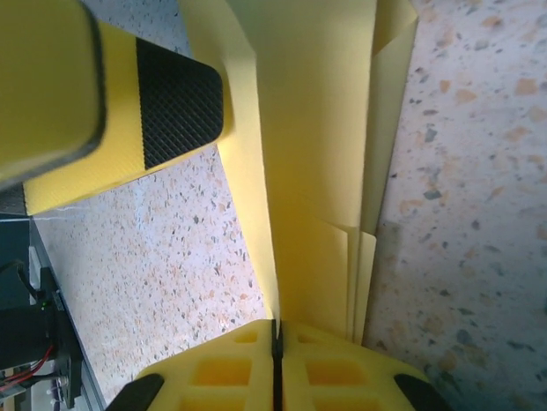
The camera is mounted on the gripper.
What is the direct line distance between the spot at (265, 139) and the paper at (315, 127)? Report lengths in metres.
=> About 0.013 metres.
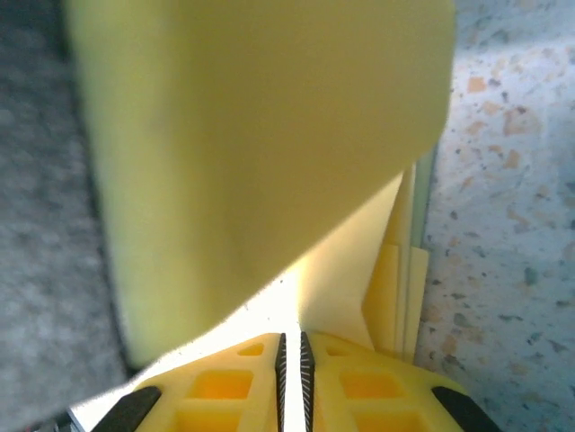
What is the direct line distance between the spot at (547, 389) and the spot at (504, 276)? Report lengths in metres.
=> About 0.021 metres.
